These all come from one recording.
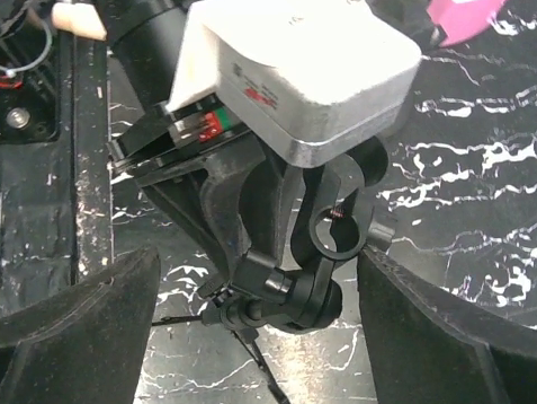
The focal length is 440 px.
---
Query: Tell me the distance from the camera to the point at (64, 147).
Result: 16.5 inches
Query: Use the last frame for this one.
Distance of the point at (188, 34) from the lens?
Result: 4.8 inches
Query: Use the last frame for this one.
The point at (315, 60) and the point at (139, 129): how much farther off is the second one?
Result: 2.9 inches
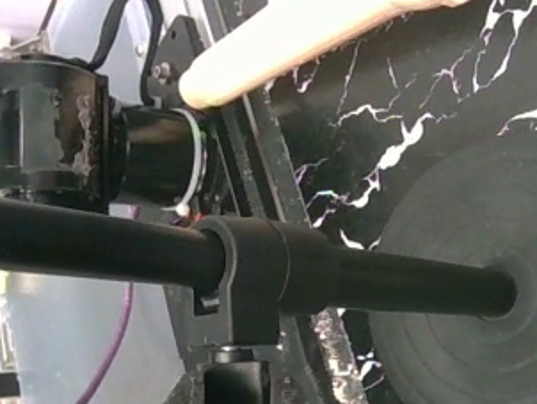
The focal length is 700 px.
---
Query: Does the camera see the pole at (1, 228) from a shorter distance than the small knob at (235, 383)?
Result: Yes
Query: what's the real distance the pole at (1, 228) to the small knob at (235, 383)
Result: 2.1 inches
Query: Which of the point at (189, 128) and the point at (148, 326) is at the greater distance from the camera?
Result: The point at (148, 326)
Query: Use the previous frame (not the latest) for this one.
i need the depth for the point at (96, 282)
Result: 4.2 inches
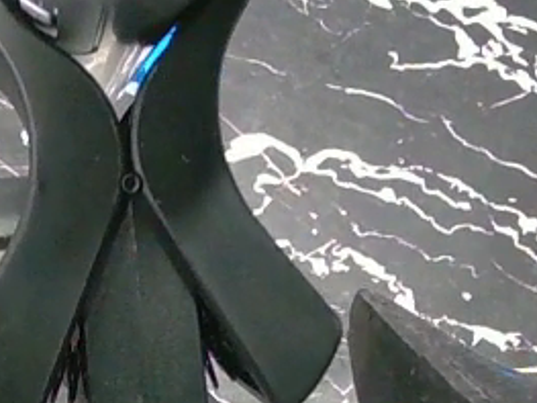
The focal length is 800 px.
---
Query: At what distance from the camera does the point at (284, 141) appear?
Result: 15.7 inches
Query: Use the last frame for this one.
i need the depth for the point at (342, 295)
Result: 14.3 inches
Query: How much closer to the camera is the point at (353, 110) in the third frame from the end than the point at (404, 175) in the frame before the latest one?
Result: 8.1 inches
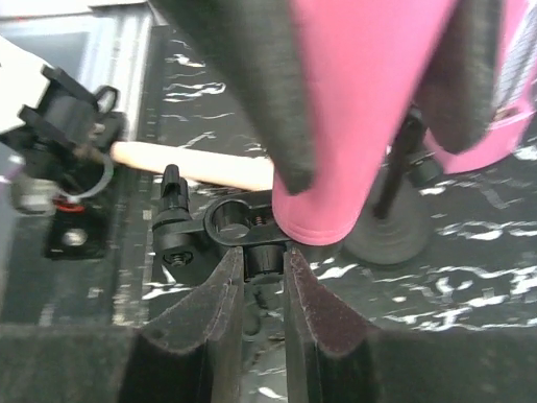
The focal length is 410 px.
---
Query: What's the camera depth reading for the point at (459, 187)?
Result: 18.1 inches
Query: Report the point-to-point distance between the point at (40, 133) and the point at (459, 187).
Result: 17.0 inches
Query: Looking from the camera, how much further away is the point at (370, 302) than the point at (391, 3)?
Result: 13.4 inches
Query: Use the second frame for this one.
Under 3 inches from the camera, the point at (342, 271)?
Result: No
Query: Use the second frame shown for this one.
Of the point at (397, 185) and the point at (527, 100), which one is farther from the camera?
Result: The point at (397, 185)
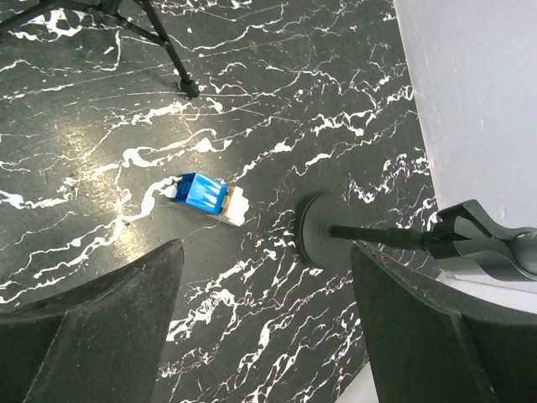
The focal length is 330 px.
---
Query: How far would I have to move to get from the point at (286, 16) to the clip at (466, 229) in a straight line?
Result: 13.3 inches
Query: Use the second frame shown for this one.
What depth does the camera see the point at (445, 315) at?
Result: 10.0 inches
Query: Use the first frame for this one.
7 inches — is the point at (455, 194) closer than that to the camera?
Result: No
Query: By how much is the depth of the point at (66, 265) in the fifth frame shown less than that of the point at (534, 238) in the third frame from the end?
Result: 4.6 inches
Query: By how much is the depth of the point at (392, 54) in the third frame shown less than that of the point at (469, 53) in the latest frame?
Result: 3.5 inches
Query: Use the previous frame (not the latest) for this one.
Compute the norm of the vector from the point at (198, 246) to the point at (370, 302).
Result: 11.6 inches
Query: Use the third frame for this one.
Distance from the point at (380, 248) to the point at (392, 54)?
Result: 4.7 inches
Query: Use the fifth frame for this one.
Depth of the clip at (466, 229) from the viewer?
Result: 10.9 inches
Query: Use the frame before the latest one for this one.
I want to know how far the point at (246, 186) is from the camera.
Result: 17.6 inches
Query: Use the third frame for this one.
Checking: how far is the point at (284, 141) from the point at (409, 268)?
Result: 3.4 inches
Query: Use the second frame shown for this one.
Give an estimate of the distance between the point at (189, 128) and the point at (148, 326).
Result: 6.4 inches
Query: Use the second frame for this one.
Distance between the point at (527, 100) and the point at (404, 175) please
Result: 2.6 inches
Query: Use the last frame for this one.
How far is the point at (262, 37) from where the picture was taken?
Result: 15.9 inches
